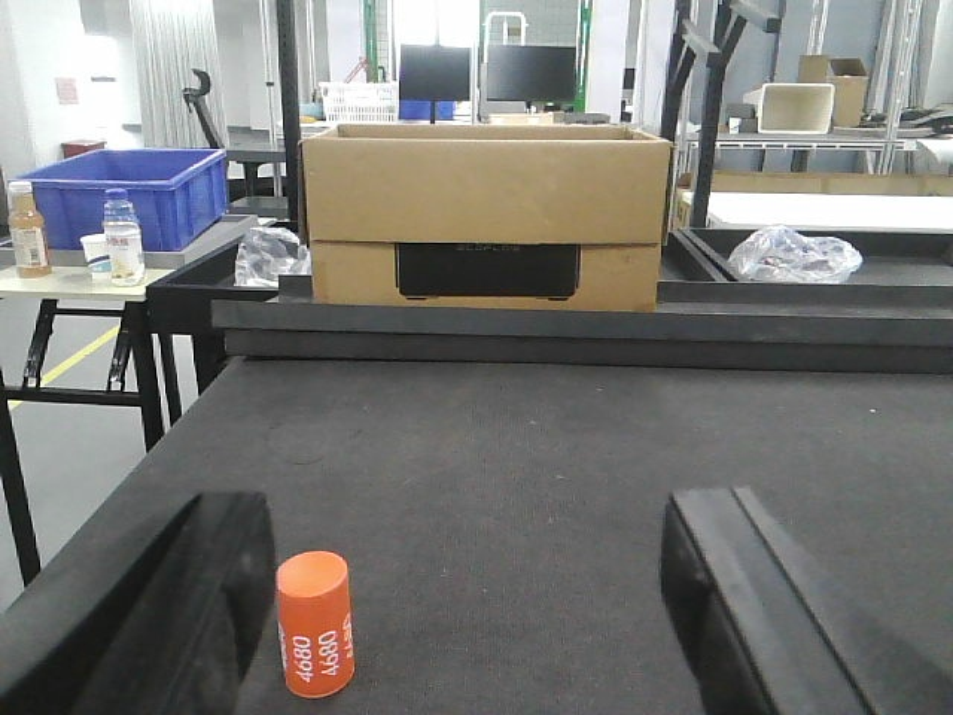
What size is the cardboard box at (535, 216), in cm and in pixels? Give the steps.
Physical span ≈ 45.6 cm
Opposite edges: (306, 213), (665, 219)
Span in the image = sqrt((665 - 306)^2 + (219 - 213)^2) = 359 px
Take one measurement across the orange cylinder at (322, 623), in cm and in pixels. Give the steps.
Physical span ≈ 4.4 cm
Opposite edges: (279, 626), (351, 622)
Span in the image = sqrt((351 - 279)^2 + (626 - 622)^2) = 72 px
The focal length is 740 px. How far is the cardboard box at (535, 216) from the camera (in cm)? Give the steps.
Depth = focal length * physical span / span in the image = 740 * 45.6 / 359 = 94.0 cm
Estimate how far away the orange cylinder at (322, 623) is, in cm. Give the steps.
Depth = focal length * physical span / span in the image = 740 * 4.4 / 72 = 45.2 cm
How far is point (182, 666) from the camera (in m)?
0.076
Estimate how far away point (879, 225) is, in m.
2.095
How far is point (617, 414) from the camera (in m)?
0.856
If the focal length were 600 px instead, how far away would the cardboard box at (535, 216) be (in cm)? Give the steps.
Depth = focal length * physical span / span in the image = 600 * 45.6 / 359 = 76.2 cm
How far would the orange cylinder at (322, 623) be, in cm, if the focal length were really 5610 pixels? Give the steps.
Depth = focal length * physical span / span in the image = 5610 * 4.4 / 72 = 342.8 cm
